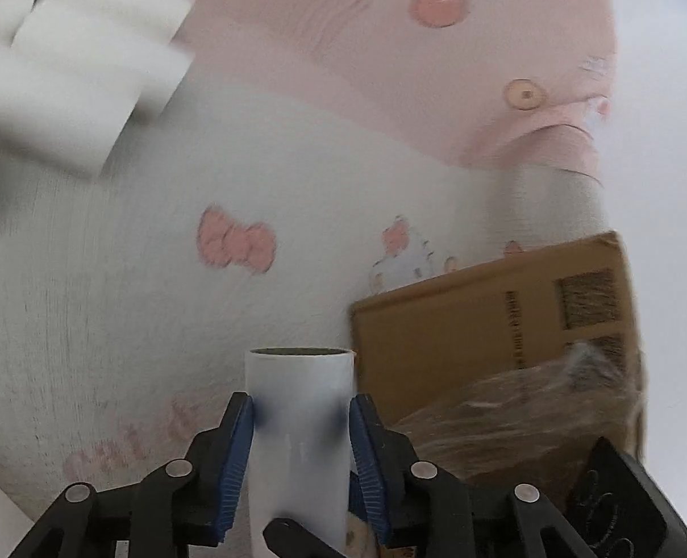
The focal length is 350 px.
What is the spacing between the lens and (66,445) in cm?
9.7

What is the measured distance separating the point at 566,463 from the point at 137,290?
0.240 meters

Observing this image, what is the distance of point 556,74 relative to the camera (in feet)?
1.248

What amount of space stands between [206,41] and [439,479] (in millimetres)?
300

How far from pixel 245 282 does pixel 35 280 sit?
4.53 inches

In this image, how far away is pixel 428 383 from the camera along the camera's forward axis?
0.674 ft

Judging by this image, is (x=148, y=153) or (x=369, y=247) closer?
(x=148, y=153)

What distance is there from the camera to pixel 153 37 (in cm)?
13.0

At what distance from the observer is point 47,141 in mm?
100

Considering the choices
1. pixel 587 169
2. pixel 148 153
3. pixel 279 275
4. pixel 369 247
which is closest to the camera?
pixel 148 153

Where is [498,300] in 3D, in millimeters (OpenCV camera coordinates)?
(87, 11, 183)

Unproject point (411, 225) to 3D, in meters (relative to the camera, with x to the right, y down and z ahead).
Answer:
(0.074, -0.059, 0.374)

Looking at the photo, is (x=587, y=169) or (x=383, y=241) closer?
(x=383, y=241)

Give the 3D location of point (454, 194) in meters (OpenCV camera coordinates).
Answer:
(0.164, -0.126, 0.488)

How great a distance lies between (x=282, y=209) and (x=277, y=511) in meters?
0.182

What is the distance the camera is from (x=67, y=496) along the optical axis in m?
0.050

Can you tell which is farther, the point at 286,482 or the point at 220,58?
the point at 220,58

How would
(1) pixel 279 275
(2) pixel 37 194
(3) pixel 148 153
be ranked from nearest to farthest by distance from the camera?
(2) pixel 37 194 → (3) pixel 148 153 → (1) pixel 279 275

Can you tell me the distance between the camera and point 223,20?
21.8 cm

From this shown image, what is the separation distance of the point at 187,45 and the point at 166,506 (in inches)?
10.82

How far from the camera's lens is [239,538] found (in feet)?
0.473

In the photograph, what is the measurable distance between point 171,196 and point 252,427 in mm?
127

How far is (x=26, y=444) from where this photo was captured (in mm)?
84
